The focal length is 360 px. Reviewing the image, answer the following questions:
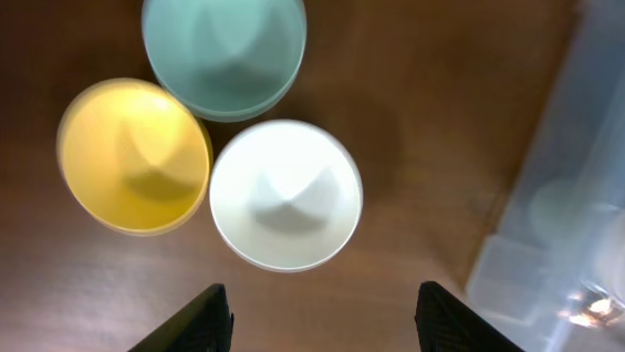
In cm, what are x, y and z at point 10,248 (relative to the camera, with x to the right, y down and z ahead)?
(-29.4, 7.1, 36.1)

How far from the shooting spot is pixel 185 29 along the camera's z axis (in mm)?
299

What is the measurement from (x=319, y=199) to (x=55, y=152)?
0.25 metres

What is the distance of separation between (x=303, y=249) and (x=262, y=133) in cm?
10.6

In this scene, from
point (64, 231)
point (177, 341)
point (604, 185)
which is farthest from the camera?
point (64, 231)

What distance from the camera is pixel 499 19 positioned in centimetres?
28.6

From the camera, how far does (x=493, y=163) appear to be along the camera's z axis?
30.8 centimetres

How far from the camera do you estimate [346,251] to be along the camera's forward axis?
0.34m

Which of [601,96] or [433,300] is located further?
[601,96]

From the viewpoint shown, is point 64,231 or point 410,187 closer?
point 410,187

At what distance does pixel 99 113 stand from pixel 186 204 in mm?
101

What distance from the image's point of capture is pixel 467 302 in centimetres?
33.5

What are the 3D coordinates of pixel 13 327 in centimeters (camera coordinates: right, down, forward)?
(-30.4, 15.4, 37.7)

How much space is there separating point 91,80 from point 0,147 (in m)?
0.11

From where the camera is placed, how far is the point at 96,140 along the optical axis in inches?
12.15

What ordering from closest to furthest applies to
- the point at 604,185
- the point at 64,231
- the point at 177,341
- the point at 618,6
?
the point at 177,341 → the point at 618,6 → the point at 604,185 → the point at 64,231

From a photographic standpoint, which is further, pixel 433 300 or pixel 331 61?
pixel 331 61

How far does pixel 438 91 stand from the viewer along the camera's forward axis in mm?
301

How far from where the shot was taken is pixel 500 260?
32.4 centimetres

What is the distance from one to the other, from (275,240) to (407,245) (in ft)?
0.40

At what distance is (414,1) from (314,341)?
1.063 feet

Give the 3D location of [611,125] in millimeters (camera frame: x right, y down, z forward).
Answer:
(256, -43, 293)

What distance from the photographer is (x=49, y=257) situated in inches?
14.15
